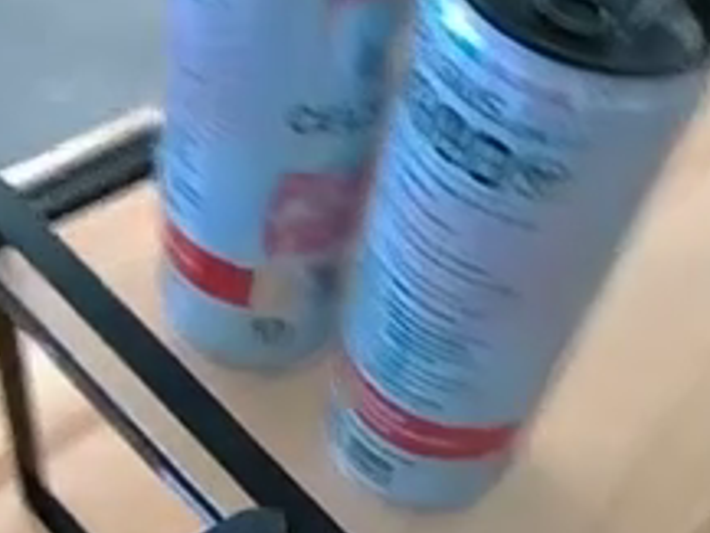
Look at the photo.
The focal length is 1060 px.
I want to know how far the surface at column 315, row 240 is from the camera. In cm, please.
26.1
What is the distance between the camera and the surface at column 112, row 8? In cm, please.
192.3
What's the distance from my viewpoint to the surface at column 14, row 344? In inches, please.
13.6
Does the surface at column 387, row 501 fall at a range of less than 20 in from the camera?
Yes.
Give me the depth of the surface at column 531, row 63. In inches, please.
6.7
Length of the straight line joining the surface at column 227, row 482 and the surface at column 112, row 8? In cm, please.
177.6
